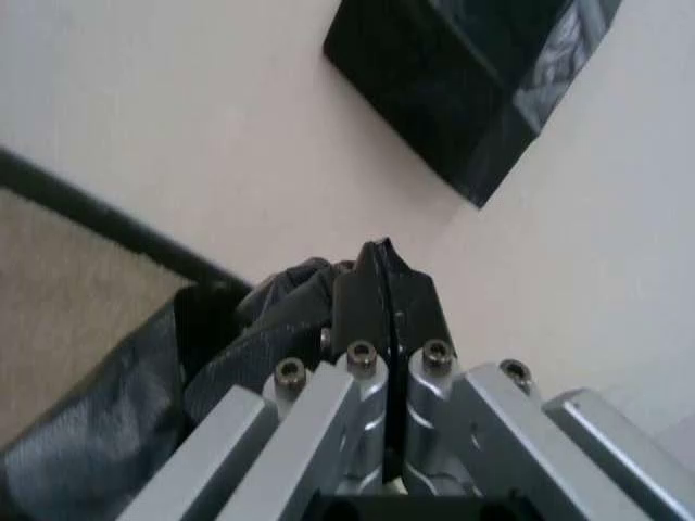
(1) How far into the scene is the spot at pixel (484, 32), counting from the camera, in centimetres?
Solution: 42.8 centimetres.
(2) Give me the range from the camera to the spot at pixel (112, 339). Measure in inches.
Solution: 20.5 inches.
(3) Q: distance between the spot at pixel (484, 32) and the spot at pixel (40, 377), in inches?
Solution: 25.6 inches.
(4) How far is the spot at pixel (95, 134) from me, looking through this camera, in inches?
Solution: 20.3 inches.
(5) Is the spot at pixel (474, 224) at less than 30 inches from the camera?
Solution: Yes.
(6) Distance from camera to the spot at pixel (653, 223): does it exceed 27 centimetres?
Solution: Yes.
